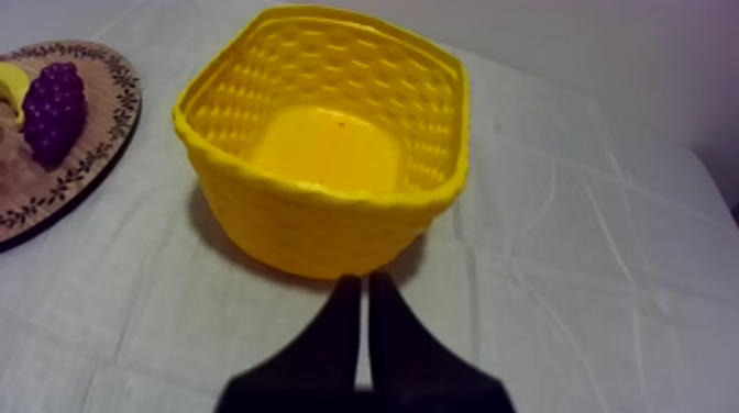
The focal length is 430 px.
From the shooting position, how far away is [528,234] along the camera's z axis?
388mm

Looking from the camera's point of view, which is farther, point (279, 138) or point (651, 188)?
point (651, 188)

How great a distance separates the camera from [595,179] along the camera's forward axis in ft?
1.605

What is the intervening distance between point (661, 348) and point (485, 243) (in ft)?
0.710

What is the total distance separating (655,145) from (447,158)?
55.3 centimetres

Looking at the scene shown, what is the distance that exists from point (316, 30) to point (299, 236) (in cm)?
21.6

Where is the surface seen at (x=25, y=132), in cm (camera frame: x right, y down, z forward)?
(-30.9, -6.6, 27.3)

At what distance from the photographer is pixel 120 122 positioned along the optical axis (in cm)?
32.6

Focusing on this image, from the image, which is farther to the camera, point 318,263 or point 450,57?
point 450,57

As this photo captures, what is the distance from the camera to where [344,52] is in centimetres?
37.9

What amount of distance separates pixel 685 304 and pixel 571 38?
1.401ft

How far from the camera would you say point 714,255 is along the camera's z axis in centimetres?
47.6

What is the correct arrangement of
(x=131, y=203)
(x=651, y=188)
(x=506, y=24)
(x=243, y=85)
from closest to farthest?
(x=131, y=203) → (x=243, y=85) → (x=651, y=188) → (x=506, y=24)

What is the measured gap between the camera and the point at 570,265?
14.86 inches

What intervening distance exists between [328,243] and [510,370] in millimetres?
169

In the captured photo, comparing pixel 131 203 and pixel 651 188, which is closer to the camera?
pixel 131 203

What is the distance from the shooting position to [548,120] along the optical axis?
546 mm

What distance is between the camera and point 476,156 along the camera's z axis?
0.444 m

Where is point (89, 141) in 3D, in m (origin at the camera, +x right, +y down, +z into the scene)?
(-0.255, -0.058, 0.307)

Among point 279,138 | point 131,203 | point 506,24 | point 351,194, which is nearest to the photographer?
point 351,194

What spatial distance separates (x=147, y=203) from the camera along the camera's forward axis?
29.6 cm

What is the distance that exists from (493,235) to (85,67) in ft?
1.505

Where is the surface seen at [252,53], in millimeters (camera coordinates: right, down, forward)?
(-105, -126, 321)
